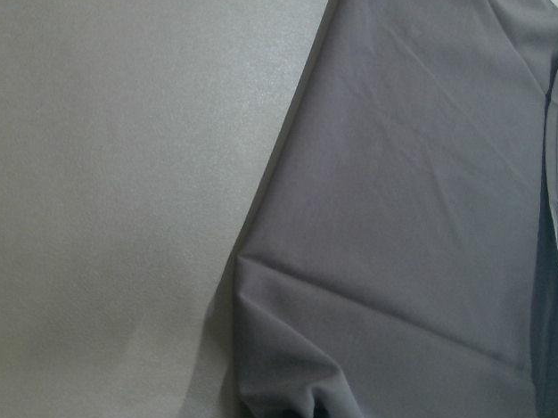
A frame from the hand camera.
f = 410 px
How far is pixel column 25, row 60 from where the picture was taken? 144 mm.
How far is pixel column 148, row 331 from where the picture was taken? 159 mm.
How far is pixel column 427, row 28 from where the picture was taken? 294 mm.
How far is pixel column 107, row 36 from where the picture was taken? 162 mm.
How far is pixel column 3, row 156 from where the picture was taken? 137 mm.
